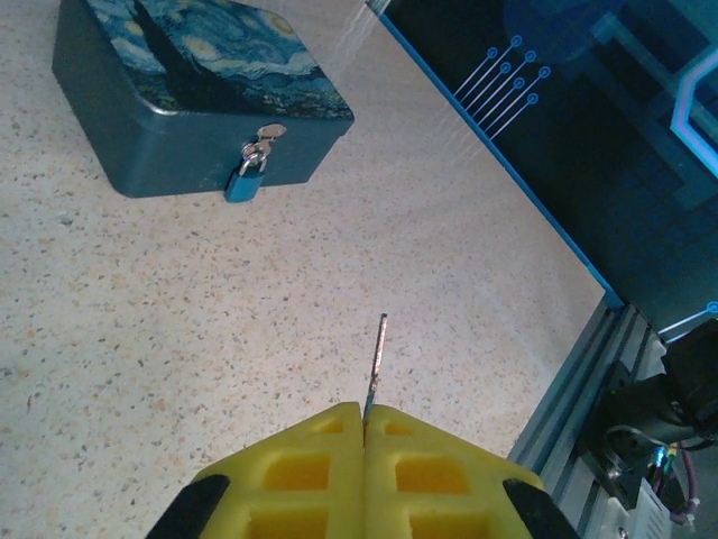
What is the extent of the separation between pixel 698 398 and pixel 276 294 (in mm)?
369

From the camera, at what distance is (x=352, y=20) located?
0.711m

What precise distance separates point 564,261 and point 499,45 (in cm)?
39.4

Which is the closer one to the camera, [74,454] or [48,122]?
[74,454]

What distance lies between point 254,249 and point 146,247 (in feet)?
0.238

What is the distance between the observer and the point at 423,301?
39.2cm

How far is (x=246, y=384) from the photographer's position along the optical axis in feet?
0.822

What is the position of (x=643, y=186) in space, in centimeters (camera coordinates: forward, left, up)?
(66.7, -43.9, 12.6)

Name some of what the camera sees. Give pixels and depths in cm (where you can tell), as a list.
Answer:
- starry-night tin (191, 79): 25.6 cm
- padlock (248, 179): 31.4 cm
- key (379, 359)

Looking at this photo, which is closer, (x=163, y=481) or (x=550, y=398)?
(x=163, y=481)

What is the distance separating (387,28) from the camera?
840mm

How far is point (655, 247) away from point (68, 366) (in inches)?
30.17

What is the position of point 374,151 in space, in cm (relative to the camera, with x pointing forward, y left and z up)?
(49.7, -1.7, 13.4)

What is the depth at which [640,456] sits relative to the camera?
428 millimetres

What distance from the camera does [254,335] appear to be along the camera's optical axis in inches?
10.72

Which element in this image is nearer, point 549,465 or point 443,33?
point 549,465

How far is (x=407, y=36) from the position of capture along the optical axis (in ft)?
2.806

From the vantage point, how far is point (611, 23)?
0.645 metres
